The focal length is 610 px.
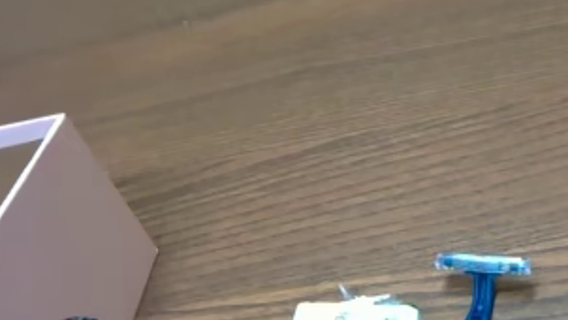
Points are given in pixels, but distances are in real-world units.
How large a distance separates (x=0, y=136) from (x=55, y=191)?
0.06 meters

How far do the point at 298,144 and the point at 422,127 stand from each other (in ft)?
0.28

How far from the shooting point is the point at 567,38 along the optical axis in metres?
0.41

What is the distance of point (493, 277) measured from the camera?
0.906 feet

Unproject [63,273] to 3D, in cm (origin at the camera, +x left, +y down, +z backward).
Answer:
(9.7, 5.1, -29.7)

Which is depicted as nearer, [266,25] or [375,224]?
[375,224]

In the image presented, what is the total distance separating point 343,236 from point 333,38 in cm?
23.6

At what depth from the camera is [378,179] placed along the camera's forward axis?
0.37 metres

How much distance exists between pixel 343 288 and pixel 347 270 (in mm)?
15

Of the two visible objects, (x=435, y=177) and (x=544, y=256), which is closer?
(x=544, y=256)

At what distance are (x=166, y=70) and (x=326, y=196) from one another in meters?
0.26

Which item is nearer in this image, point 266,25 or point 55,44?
point 266,25

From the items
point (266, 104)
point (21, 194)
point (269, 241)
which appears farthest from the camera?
point (266, 104)

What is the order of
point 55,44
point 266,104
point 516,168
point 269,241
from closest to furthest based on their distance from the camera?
point 516,168 < point 269,241 < point 266,104 < point 55,44

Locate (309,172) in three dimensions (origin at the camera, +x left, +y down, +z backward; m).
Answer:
(-0.018, 0.008, -0.395)

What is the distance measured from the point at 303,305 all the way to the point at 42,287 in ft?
0.36

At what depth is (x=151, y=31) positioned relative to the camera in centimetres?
65.8

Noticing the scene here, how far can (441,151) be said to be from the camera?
367 millimetres

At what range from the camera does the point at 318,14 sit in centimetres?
57.1

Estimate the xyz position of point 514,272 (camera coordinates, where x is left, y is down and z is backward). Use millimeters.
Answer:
(-106, 52, -270)

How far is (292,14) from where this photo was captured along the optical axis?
0.59 metres

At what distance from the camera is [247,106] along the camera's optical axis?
48.3cm

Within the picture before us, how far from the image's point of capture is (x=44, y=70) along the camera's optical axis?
66.1 cm
